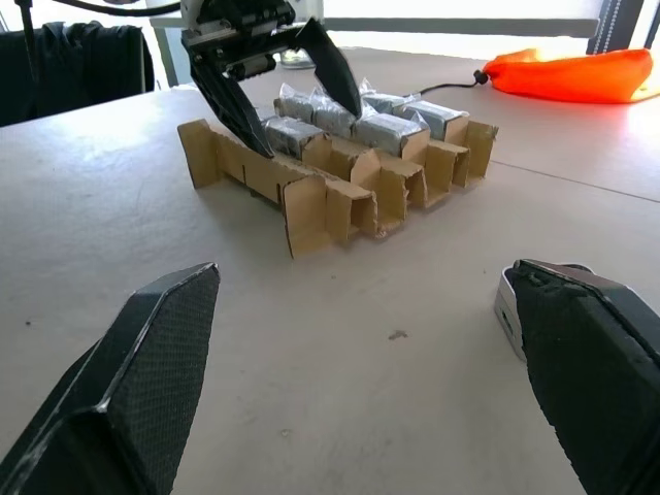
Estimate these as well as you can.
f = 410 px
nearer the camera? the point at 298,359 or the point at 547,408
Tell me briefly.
The point at 547,408 is closer to the camera.
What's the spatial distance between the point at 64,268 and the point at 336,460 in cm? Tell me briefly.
19.7cm or so.
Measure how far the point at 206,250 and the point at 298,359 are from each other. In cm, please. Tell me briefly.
It comes to 10.7cm.
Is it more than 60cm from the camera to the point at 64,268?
no
